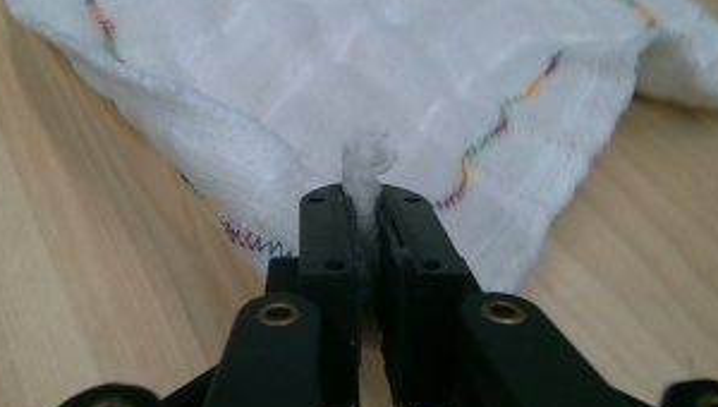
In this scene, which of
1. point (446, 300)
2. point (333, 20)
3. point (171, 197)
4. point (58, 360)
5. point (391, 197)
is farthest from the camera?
point (333, 20)

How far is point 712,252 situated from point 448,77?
0.10m

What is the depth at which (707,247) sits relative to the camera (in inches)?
6.82

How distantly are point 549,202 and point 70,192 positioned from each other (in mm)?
151

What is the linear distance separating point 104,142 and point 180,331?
7.2 cm

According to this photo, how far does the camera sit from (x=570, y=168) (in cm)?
17.3

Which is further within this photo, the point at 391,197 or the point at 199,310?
the point at 199,310

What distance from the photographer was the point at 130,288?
0.481 feet

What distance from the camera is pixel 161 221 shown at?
0.16 metres

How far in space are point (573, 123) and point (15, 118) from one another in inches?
7.55

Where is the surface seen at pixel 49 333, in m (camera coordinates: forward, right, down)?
(0.138, -0.086, 0.036)

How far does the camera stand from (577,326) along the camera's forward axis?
0.514 ft

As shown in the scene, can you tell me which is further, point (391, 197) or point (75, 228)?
point (75, 228)

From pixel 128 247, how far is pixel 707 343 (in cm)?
17.2

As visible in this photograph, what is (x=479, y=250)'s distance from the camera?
0.15m

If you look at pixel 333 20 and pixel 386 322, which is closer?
pixel 386 322

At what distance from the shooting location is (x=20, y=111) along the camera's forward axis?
171 millimetres

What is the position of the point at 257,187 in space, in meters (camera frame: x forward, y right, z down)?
(0.132, -0.026, -0.004)

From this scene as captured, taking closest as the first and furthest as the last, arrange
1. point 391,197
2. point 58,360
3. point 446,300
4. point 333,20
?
1. point 446,300
2. point 391,197
3. point 58,360
4. point 333,20

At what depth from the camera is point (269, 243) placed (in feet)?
0.41

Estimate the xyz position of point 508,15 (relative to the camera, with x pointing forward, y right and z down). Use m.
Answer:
(0.208, 0.058, -0.074)

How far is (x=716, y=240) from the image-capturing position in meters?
0.17

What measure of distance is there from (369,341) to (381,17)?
5.56 inches
